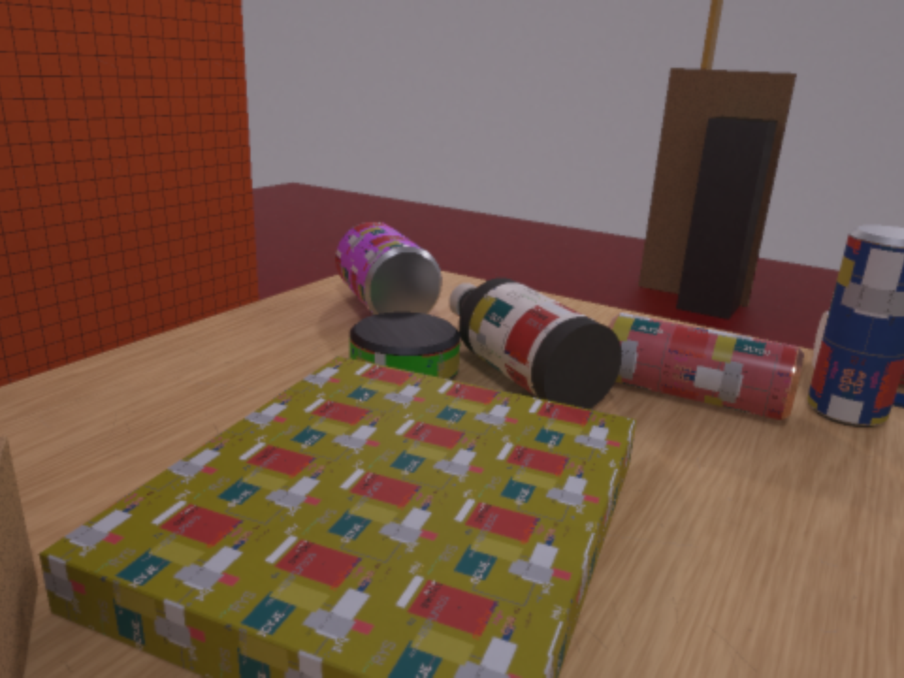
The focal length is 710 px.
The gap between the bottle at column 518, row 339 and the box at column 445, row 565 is 27 millimetres.
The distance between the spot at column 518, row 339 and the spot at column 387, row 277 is 171 millimetres.
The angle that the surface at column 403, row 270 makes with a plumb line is 0 deg.
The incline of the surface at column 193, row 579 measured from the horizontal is 0 deg.
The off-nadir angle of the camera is 69 deg.
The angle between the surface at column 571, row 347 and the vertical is 1 deg.
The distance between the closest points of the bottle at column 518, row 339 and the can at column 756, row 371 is 7 millimetres.
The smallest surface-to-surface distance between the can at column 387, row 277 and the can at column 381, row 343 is 48 millimetres.
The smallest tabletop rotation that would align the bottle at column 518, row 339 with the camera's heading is 30 deg.
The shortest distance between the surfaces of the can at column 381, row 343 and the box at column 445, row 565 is 21 millimetres.
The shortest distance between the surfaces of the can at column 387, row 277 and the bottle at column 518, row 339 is 35 millimetres.
